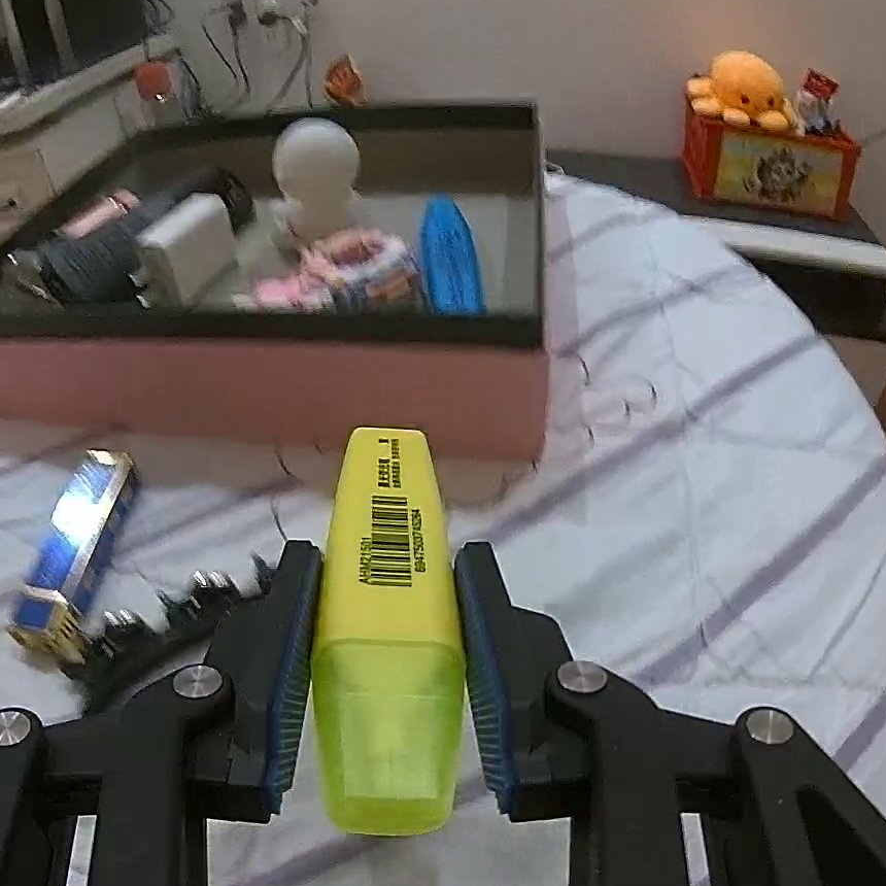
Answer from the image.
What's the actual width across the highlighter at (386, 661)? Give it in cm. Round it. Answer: 2
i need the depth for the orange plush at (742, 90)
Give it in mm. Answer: 869
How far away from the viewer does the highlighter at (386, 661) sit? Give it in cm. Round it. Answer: 9
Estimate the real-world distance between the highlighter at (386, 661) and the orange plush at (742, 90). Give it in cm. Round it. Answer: 115
